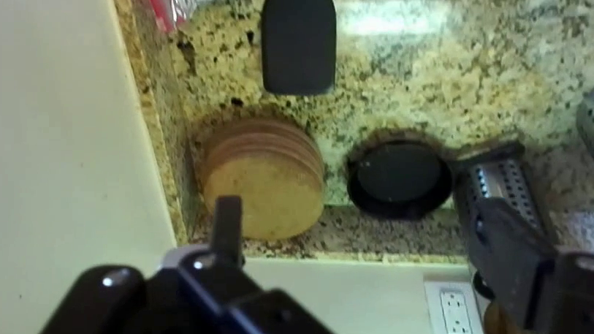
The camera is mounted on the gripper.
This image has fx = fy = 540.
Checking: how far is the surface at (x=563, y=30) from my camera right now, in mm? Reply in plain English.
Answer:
From the viewpoint of this photo, the surface at (x=563, y=30) is 694 millimetres away.
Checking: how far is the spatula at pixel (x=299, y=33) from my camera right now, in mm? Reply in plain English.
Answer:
From the viewpoint of this photo, the spatula at pixel (x=299, y=33) is 679 millimetres away.
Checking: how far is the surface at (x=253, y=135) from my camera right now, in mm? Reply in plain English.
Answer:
From the viewpoint of this photo, the surface at (x=253, y=135) is 750 millimetres away.
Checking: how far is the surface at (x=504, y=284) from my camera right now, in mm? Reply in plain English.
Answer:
From the viewpoint of this photo, the surface at (x=504, y=284) is 147 millimetres away.
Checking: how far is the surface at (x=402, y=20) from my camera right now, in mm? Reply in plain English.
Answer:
From the viewpoint of this photo, the surface at (x=402, y=20) is 687 millimetres away.
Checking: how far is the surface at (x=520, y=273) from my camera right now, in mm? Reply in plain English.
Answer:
From the viewpoint of this photo, the surface at (x=520, y=273) is 136 millimetres away.
